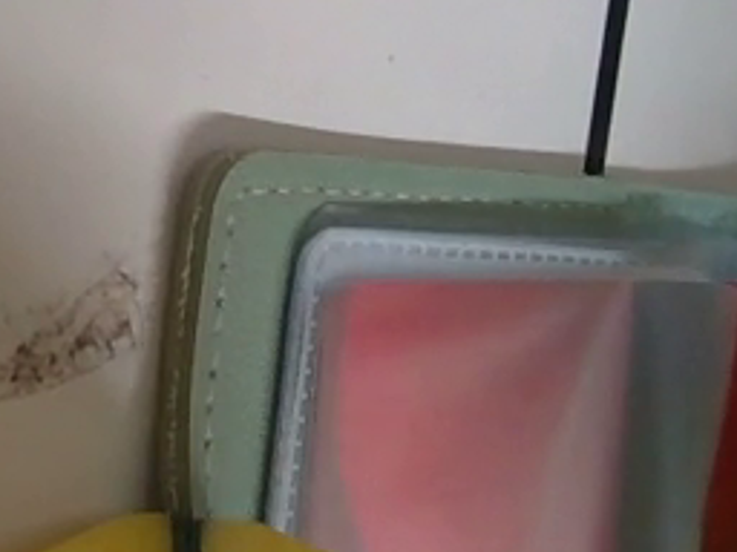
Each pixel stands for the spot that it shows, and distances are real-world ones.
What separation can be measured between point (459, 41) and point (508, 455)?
41mm

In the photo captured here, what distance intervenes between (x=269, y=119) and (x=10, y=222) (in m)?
0.026

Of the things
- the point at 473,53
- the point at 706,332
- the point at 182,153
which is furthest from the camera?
the point at 706,332

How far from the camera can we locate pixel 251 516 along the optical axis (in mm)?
100

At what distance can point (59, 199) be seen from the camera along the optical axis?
0.085m

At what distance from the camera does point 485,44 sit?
11.6 cm

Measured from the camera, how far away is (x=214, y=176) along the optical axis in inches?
3.71

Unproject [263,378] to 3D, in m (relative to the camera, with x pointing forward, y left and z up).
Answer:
(0.099, 0.009, -0.009)

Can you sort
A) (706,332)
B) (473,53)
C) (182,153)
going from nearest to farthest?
(182,153)
(473,53)
(706,332)

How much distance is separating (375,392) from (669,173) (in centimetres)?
5.6

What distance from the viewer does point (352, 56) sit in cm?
10.4

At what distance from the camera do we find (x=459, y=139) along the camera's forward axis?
0.380ft

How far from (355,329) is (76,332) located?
27mm

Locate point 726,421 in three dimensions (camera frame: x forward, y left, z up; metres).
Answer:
(0.144, -0.041, -0.017)

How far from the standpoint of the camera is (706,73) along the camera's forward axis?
146mm

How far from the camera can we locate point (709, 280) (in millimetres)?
146

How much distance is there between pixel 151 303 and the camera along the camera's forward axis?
0.093 meters

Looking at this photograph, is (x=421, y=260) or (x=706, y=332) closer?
(x=421, y=260)

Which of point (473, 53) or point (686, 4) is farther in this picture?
point (686, 4)

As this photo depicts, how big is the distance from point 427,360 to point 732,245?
5.6 centimetres

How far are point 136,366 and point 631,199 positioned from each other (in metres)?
0.064

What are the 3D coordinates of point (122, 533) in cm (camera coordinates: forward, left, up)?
(8.8, 1.9, -2.0)
